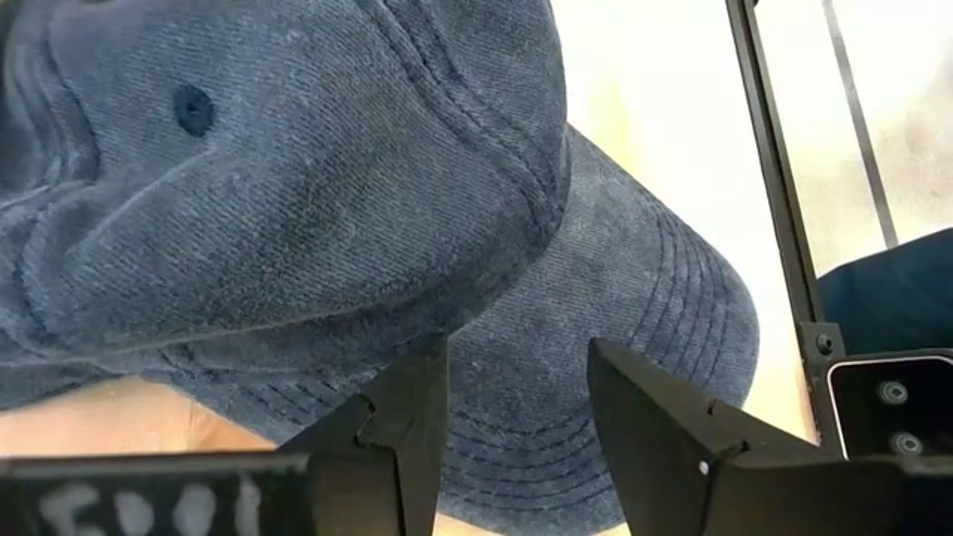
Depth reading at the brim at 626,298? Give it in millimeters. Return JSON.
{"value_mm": 129}

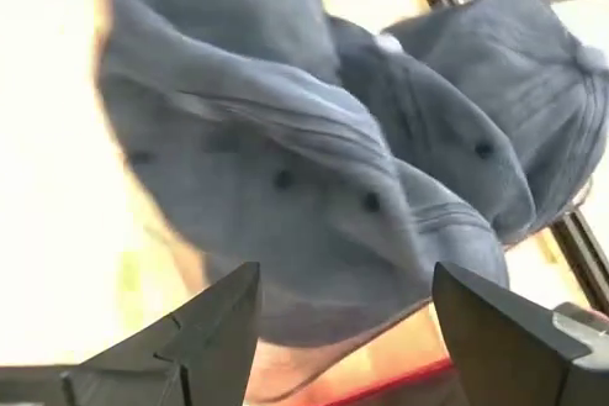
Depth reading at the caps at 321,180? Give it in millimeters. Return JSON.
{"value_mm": 161}

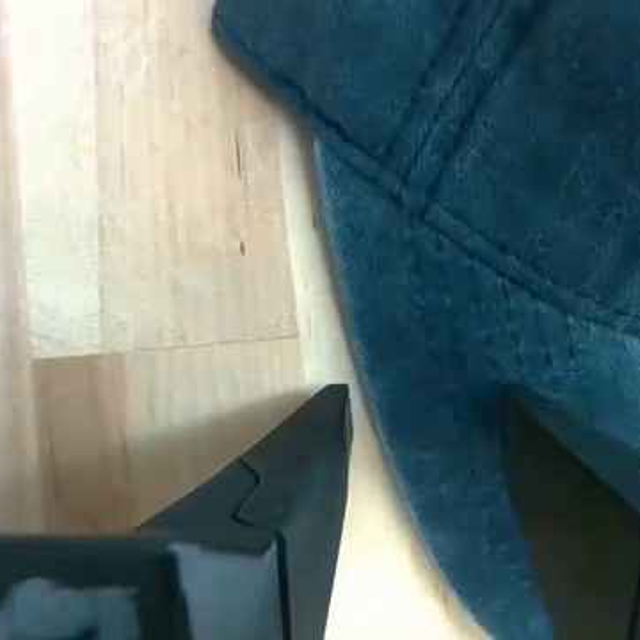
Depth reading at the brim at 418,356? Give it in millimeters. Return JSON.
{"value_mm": 115}

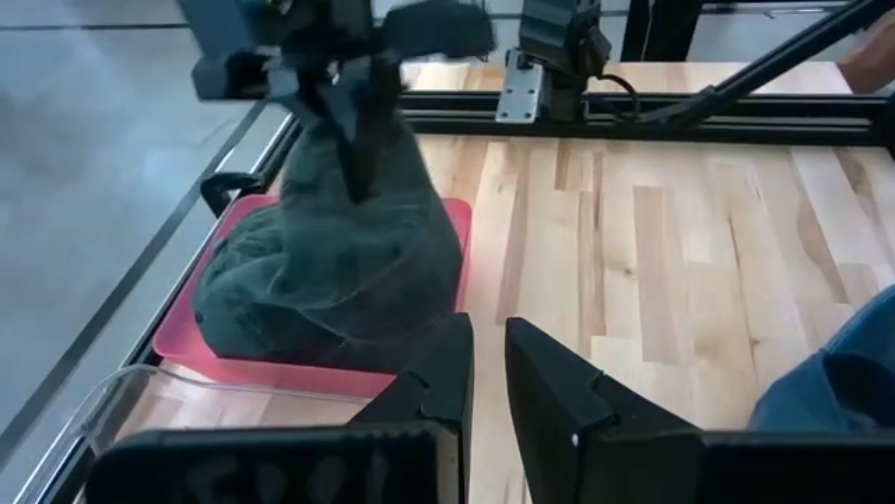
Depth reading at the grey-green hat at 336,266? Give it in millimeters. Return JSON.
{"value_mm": 296}

